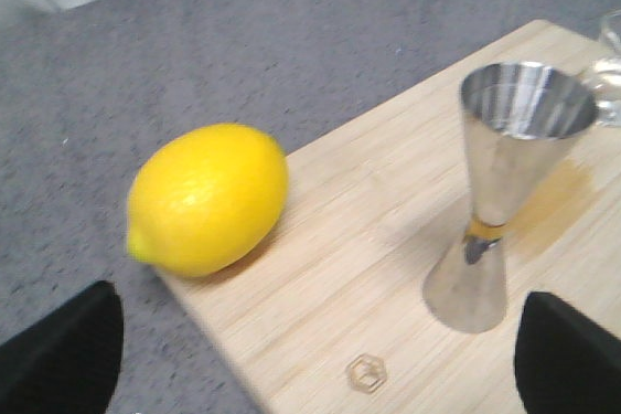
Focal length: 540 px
Camera-wise, the pale wooden cutting board seen at <325, 294> or the jigger seen at <526, 112>, which is closer?
=> The jigger
How far is it from the lemon seen at <207, 194> over to the pale wooden cutting board seen at <325, 294>?
=> 8 cm
What gripper opening do I need for the lemon seen at <207, 194>?
=> 7 cm
